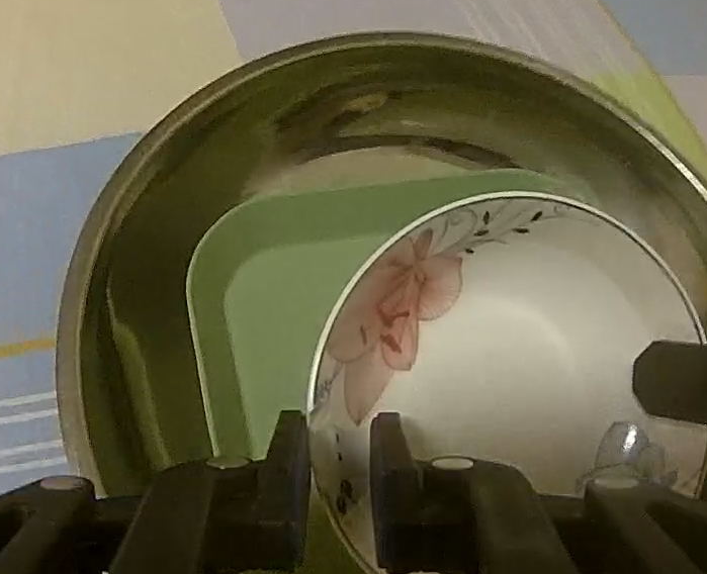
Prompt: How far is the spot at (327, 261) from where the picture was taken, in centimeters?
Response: 23.5 cm

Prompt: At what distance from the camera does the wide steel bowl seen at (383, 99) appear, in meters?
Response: 0.239 m

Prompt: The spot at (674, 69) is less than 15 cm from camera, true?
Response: no

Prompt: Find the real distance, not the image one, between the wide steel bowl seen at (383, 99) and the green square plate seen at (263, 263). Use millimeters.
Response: 66 mm

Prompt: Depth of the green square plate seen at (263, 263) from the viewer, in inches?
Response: 9.1 in

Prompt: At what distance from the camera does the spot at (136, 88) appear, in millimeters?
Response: 258 mm

